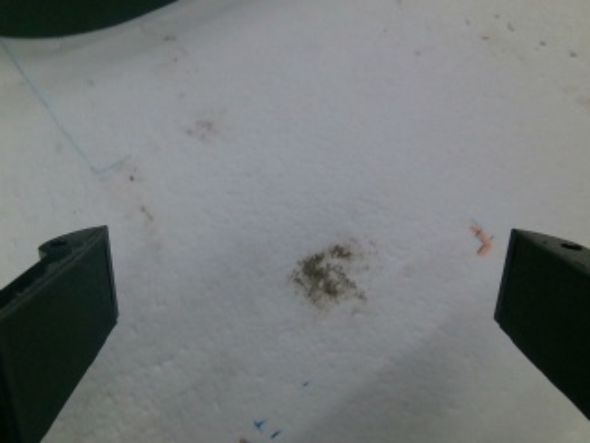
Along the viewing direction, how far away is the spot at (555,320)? That's 8.2 cm.
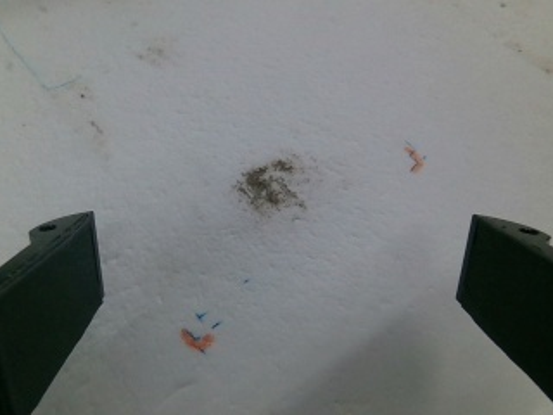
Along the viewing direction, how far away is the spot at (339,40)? That's 16.9 cm.
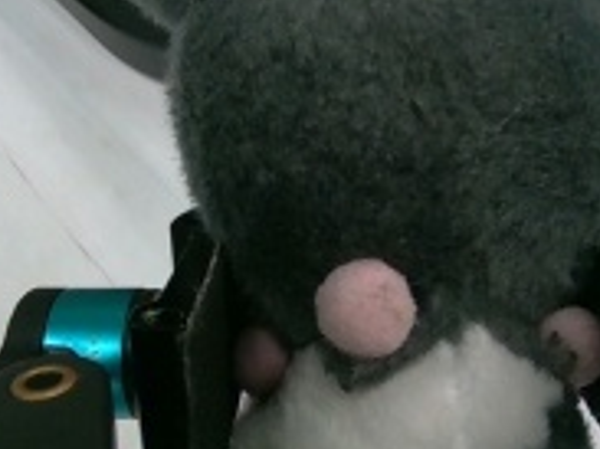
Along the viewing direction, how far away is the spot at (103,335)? That's 7.9 cm.
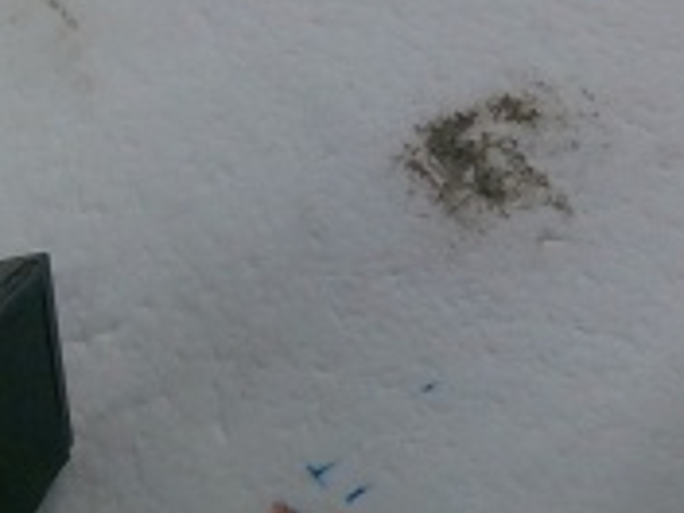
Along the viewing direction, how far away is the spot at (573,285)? That's 11.2 cm.
